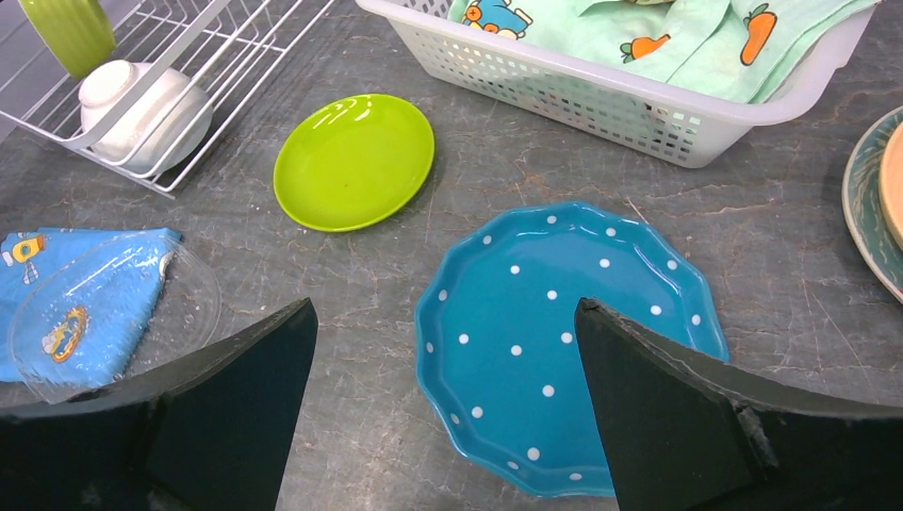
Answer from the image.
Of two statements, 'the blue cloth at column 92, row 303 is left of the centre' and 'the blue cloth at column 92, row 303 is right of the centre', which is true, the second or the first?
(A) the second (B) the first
(B) the first

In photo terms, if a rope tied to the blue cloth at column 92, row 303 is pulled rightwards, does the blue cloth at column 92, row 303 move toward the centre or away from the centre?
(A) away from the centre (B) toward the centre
(B) toward the centre

